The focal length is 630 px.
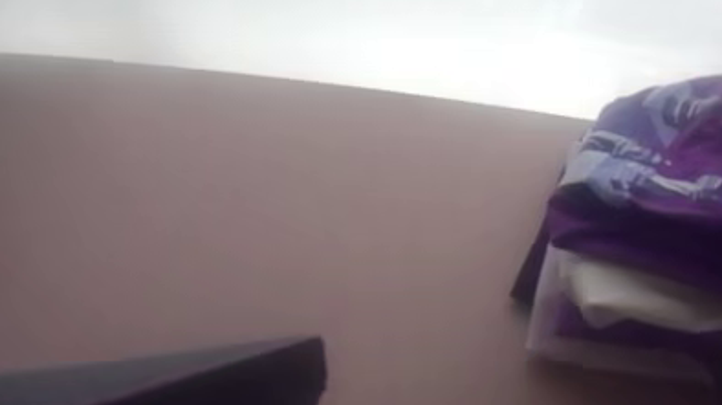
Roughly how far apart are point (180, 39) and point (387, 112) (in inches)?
16.30

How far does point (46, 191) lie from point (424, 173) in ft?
1.419

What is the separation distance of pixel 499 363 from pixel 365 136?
0.258 metres

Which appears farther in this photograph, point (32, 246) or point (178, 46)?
point (178, 46)

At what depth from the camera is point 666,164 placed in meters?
0.356

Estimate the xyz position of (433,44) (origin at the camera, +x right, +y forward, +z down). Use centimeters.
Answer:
(7.9, 70.3, -18.0)

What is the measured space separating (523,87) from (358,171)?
0.249 meters

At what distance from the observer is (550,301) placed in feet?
1.387

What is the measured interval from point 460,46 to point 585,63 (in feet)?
0.464

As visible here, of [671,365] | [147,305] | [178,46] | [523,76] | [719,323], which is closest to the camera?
[719,323]

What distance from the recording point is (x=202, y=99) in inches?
26.98

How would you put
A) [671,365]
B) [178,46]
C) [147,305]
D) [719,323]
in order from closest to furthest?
[719,323] → [671,365] → [147,305] → [178,46]

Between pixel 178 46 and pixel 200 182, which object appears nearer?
pixel 200 182

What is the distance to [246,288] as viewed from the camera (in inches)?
20.69

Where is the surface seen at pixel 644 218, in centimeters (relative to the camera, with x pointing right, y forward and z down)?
(16.2, 33.6, 1.0)

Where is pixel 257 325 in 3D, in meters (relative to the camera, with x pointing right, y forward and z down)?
(-0.087, 0.502, 0.098)

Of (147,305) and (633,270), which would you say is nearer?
(633,270)

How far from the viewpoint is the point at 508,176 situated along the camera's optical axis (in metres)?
0.538

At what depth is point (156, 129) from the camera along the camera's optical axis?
0.672 m

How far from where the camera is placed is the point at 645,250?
33.8 centimetres

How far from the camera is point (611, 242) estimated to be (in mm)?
349

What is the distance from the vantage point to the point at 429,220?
52.7 cm

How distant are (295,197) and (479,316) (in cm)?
20.3
